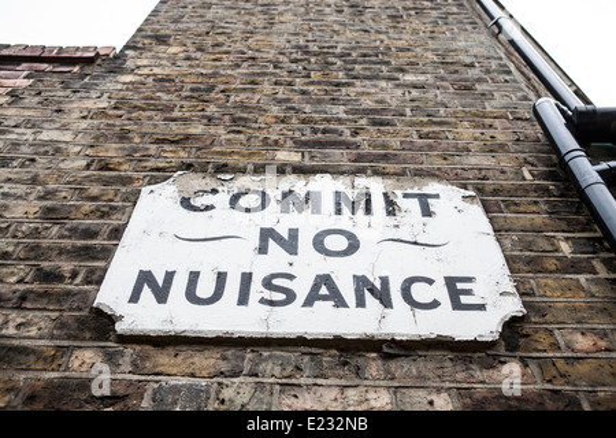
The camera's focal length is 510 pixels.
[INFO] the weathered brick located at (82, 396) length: 220 mm.
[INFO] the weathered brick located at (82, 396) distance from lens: 940 mm.
